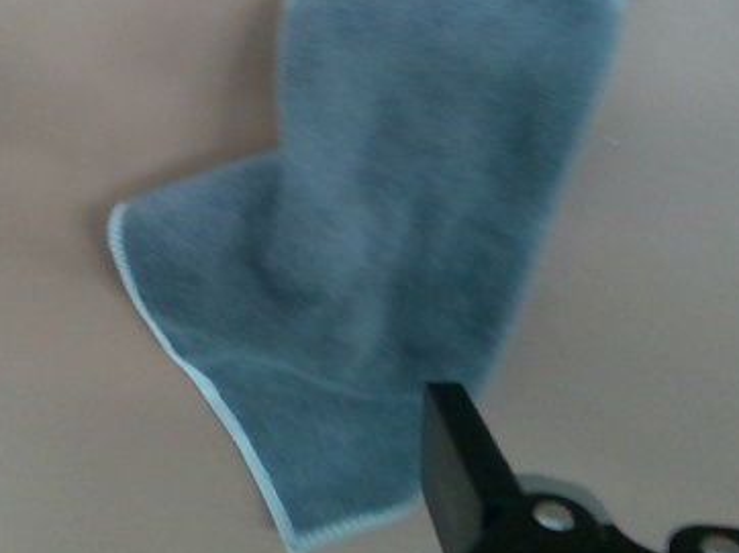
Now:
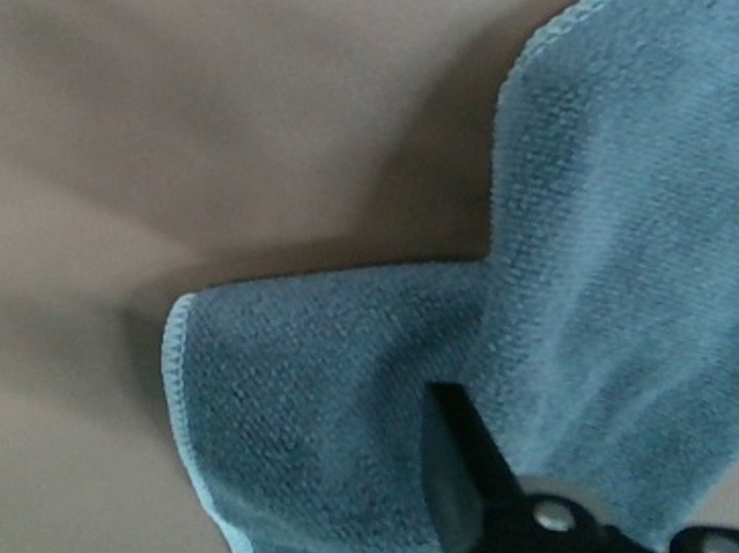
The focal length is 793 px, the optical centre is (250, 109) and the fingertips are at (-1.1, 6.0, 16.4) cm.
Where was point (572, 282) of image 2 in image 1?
[354, 147]
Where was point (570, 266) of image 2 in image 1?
[349, 136]
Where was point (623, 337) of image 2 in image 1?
[409, 181]
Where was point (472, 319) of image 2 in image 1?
[292, 181]
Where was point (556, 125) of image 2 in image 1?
[305, 46]
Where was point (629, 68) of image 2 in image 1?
[342, 1]
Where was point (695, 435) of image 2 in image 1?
[497, 248]
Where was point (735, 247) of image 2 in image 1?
[470, 107]
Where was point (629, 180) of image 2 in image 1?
[374, 73]
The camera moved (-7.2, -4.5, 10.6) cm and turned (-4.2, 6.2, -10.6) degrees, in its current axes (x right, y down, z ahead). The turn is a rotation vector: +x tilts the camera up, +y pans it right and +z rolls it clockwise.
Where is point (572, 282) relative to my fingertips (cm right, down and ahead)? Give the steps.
Match in image 1: (354, 147)
Lens distortion: small
With the camera's turn undone = (354, 147) rotated by (4.2, -6.2, 10.6) degrees = (265, 99)
Shift in x = 265 - 572 = -307 px
Pixels from centre = 265 - 250 = 15 px
Depth = (focal length * move right - pixels from centre * move ahead) / shift = (793 * (-7.2) - 15 * 10.6) / (-307) = (-5709.6 - 159) / (-307) = -5868.6 / (-307) = 19.1 cm
Right of the camera = (x - centre x) * depth / focal length = (572 - 250) * 19.1 / 793 = 7.8 cm
Down from the camera = (y - centre y) * depth / focal length = (282 - 109) * 19.1 / 793 = 4.2 cm
Offset = (right, down, depth) - fingertips = (7.8, 4.2, 19.1) - (-1.1, 6.0, 16.4) = (8.9, -1.8, 2.7) cm
Between the fingers? no
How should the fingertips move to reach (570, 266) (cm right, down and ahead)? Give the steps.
Match in image 1: (349, 136)
Lens distortion: small
With the camera's turn undone = (349, 136) rotated by (4.2, -6.2, 10.6) degrees = (262, 88)
Shift in x = 262 - 570 = -308 px
Pixels from centre = 262 - 250 = 12 px
Depth = (focal length * move right - pixels from centre * move ahead) / shift = (793 * (-7.2) - 12 * 10.6) / (-308) = (-5709.6 - 127.2) / (-308) = -5836.8 / (-308) = 19.0 cm
Right of the camera = (x - centre x) * depth / focal length = (570 - 250) * 19.0 / 793 = 7.7 cm
Down from the camera = (y - centre y) * depth / focal length = (266 - 109) * 19.0 / 793 = 3.8 cm
Offset = (right, down, depth) - fingertips = (7.7, 3.8, 19.0) - (-1.1, 6.0, 16.4) = (8.8, -2.2, 2.6) cm
Between the fingers? no
